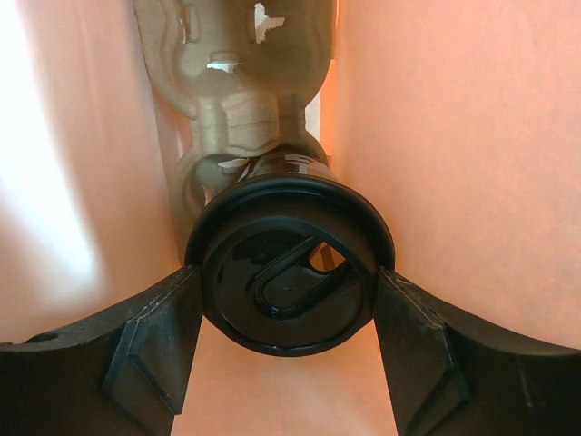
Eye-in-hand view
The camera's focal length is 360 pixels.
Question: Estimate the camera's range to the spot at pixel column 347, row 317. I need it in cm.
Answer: 13.9

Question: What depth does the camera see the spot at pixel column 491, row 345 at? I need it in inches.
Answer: 2.5

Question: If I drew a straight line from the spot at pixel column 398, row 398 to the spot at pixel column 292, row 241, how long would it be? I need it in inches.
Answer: 2.4

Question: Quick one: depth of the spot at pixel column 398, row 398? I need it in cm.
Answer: 10.9

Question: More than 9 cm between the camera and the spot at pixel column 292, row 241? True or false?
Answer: True.

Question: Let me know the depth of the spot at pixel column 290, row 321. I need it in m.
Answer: 0.141

